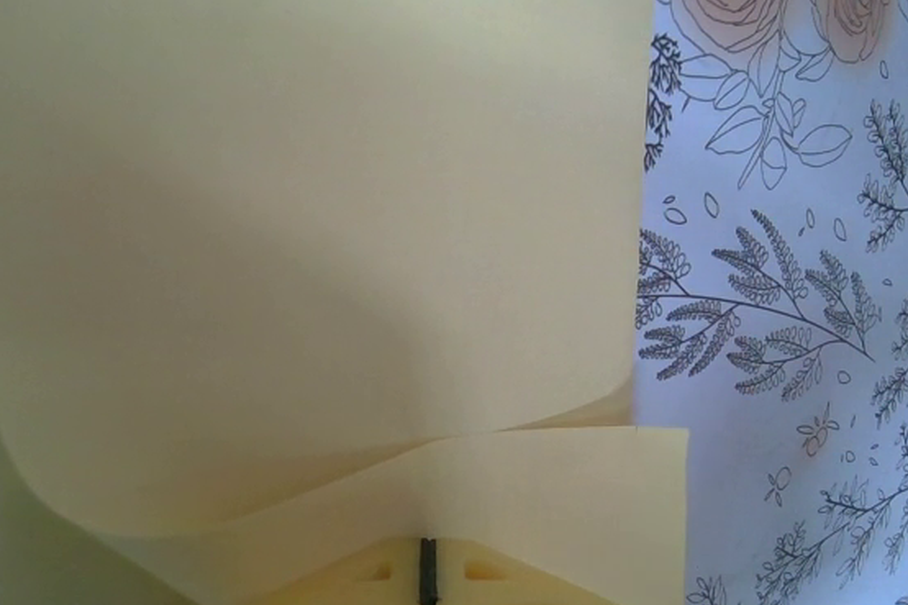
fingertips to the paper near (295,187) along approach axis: 7 millimeters
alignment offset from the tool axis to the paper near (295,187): 16 millimeters left and 54 millimeters up
